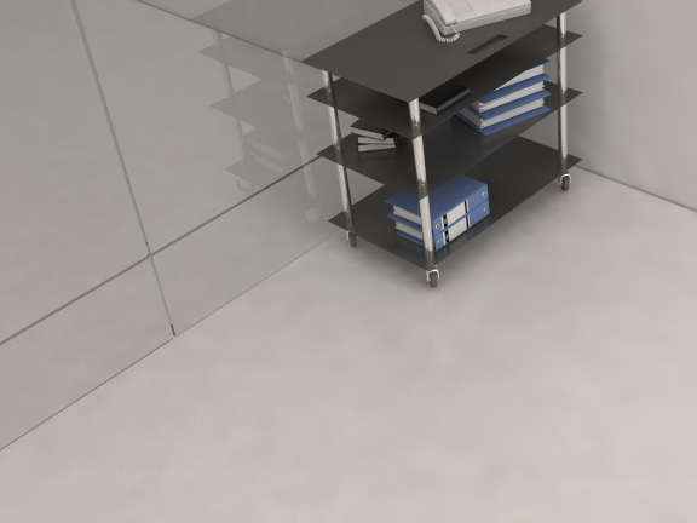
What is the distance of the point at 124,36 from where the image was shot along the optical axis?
3.54m

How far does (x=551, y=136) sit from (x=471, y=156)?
87 cm

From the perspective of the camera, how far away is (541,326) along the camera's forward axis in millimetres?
3948

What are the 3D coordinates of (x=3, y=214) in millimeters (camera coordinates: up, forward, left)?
(147, 3476, 1090)

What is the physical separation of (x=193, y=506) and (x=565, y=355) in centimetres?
139

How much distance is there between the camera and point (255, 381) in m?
3.91

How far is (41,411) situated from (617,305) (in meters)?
2.13

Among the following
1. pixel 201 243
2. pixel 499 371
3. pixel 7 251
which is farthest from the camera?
pixel 201 243

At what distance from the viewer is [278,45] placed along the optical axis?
401cm

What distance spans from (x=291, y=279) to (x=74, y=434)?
3.49ft

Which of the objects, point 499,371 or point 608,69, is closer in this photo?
point 499,371

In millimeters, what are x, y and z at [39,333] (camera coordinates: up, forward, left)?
(-247, 3738, 1053)

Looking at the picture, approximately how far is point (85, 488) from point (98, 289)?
694 millimetres

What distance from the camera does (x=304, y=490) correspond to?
3460 mm

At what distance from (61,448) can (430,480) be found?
4.27 ft

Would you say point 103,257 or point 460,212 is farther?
point 460,212

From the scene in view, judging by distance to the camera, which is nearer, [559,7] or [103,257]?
[103,257]

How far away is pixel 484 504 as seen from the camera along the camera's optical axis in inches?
130

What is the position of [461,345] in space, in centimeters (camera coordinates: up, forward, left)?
(-31, 392, -42)

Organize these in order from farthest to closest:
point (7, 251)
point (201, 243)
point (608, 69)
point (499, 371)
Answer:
point (608, 69), point (201, 243), point (499, 371), point (7, 251)

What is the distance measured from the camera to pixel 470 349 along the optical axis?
390 centimetres

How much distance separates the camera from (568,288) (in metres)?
4.10

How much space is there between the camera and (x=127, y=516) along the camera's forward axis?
11.4 feet
